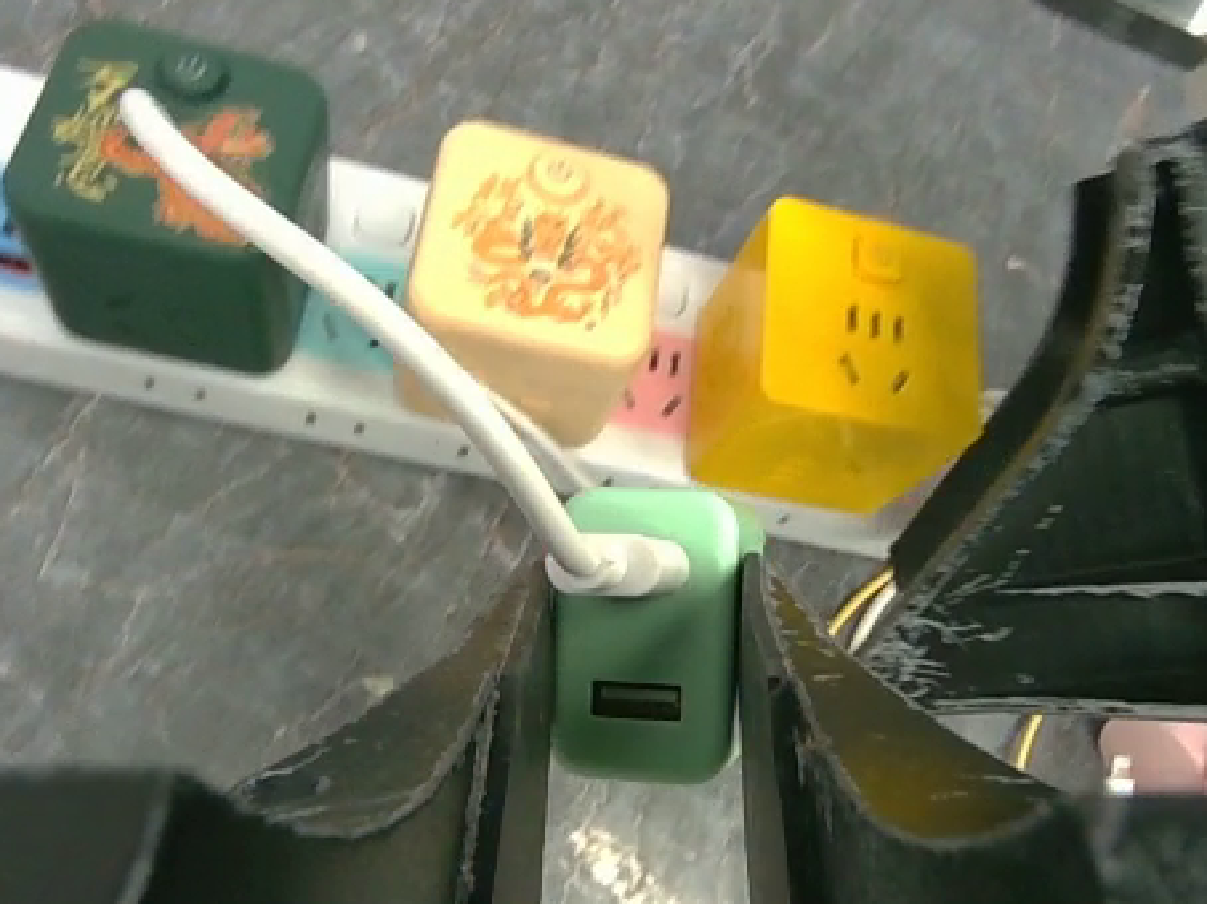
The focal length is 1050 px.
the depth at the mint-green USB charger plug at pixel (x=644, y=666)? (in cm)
13.9 cm
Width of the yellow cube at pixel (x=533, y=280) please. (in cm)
5.5 cm
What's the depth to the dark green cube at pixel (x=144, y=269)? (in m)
0.224 m
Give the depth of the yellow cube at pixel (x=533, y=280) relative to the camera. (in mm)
235 mm
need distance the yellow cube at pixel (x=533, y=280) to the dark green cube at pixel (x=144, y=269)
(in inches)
3.3 in
